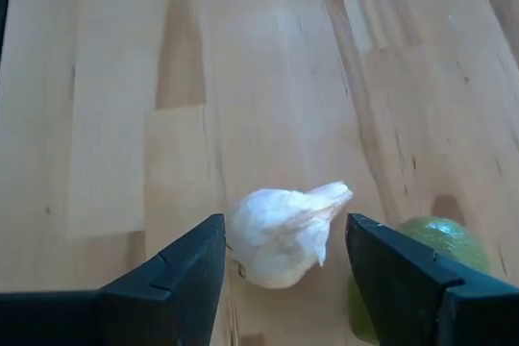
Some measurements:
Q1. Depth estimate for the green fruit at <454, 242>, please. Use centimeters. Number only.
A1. 11.9

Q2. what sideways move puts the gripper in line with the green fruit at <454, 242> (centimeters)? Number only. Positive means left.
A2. -6.3

